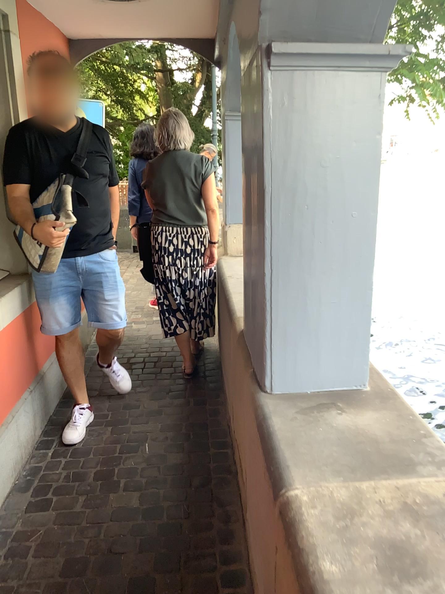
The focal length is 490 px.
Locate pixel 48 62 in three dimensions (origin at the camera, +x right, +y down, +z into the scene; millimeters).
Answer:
(-805, -1059, 2295)

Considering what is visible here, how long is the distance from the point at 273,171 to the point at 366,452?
74 cm

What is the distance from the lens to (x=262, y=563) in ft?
4.17

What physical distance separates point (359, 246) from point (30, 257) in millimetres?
1822

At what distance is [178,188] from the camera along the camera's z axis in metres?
2.96

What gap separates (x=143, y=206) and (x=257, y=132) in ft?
5.90

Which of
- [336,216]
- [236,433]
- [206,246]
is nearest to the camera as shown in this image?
[336,216]

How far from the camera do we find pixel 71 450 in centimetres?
241

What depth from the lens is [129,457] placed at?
2352 mm

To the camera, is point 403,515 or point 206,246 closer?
point 403,515

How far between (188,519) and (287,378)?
89 centimetres

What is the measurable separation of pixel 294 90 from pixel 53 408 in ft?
7.31

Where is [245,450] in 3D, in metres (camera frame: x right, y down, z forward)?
(0.07, 0.47, 1.44)

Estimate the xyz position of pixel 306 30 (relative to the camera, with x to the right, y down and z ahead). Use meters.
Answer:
(0.22, -0.67, 1.27)

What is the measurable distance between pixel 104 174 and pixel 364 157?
4.87 ft

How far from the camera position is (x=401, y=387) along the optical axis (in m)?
1.52

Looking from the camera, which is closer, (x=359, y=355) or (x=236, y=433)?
(x=359, y=355)

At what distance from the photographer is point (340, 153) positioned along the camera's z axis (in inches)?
50.7

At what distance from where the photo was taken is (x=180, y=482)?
217cm

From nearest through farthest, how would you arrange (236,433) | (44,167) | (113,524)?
(236,433), (113,524), (44,167)

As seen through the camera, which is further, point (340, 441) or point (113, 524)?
point (113, 524)

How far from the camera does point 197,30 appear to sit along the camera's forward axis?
3275mm

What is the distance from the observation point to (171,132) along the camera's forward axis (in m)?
2.95
